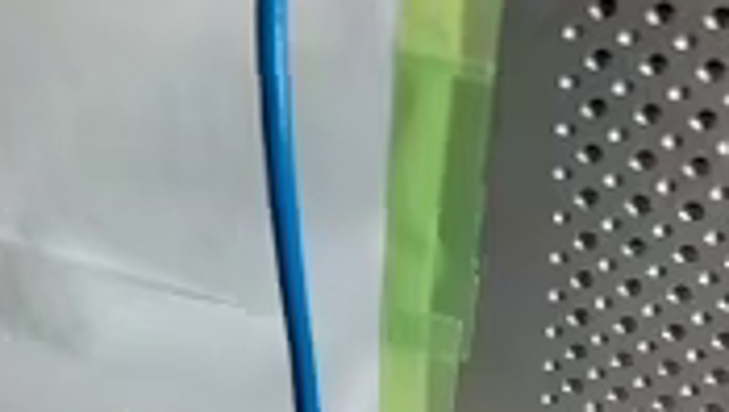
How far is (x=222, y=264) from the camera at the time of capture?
60.8 centimetres

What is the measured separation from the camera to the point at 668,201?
49.7 cm

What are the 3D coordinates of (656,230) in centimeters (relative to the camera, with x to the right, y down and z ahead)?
(11.6, 1.0, 50.6)

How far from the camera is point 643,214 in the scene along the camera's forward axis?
0.50 metres

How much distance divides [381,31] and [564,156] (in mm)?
87

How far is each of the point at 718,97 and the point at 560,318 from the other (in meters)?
0.12

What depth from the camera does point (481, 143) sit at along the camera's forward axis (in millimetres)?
512

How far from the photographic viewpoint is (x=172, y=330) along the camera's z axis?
0.65m

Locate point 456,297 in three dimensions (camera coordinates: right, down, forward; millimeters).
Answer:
(41, 41, 559)

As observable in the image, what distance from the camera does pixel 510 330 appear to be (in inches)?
22.00

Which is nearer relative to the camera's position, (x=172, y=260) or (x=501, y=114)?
(x=501, y=114)

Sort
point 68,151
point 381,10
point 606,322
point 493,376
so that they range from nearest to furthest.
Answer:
point 381,10 < point 606,322 < point 493,376 < point 68,151

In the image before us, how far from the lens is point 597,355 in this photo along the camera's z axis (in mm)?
549

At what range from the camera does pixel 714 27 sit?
456 millimetres

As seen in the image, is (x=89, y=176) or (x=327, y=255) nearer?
(x=327, y=255)

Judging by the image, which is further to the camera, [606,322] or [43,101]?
[43,101]

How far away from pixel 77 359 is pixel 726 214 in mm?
374

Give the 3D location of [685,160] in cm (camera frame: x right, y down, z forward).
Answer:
(12.2, -1.7, 48.5)

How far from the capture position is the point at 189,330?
643mm

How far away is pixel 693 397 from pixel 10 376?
401mm

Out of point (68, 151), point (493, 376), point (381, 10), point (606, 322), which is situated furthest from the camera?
point (68, 151)

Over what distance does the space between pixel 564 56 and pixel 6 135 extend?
0.29 m

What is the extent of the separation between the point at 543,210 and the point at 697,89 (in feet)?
0.27
